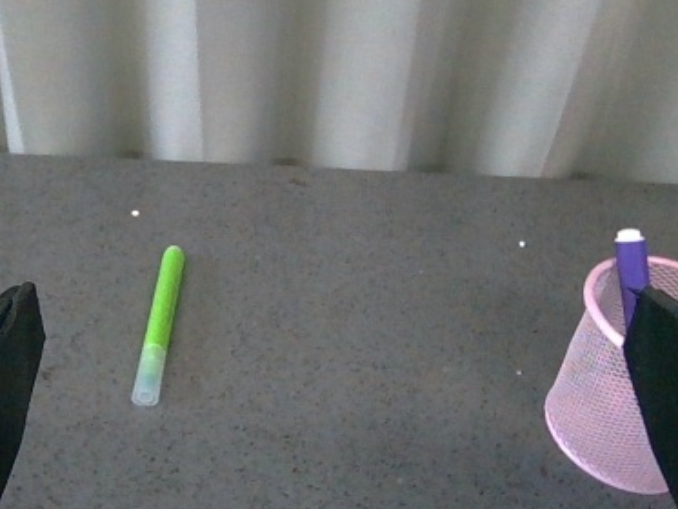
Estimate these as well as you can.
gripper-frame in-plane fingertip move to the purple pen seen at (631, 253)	right by 18.7 cm, down by 16.3 cm
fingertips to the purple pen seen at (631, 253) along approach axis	22.9 cm
